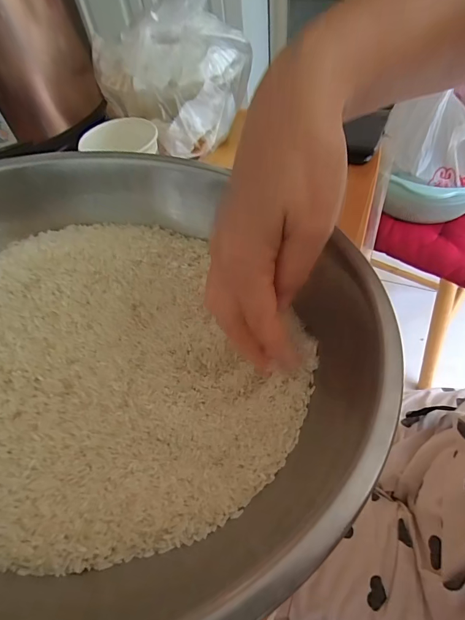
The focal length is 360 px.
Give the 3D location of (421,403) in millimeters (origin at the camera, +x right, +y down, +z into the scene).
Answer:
(228, 114, 418)

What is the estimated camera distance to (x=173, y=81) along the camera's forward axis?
406 mm

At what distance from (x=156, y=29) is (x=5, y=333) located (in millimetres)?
385

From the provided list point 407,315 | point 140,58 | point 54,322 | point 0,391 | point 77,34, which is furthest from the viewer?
point 407,315

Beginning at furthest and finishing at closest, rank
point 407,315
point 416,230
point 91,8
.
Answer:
point 91,8
point 407,315
point 416,230

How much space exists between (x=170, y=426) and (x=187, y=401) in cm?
2.0

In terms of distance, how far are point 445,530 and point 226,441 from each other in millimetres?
206

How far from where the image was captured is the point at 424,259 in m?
0.741

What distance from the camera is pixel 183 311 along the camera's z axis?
0.266 meters

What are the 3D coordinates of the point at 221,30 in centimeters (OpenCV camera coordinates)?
(-1.2, -31.1, 44.0)

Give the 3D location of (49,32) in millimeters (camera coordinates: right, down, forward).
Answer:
(-201, -303, 439)

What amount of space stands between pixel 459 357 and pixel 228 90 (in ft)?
4.086

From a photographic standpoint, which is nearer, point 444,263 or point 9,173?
point 9,173

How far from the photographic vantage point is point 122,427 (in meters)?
0.222

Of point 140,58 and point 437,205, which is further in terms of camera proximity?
point 437,205

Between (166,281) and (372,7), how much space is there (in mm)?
188

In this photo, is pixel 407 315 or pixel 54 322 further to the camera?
pixel 407 315

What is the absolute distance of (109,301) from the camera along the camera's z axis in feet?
0.830

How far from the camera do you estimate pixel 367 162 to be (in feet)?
1.405

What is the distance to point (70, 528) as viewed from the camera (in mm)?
178

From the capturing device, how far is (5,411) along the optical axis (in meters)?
0.204

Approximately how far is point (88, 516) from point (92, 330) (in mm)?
112

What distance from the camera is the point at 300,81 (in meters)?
0.171
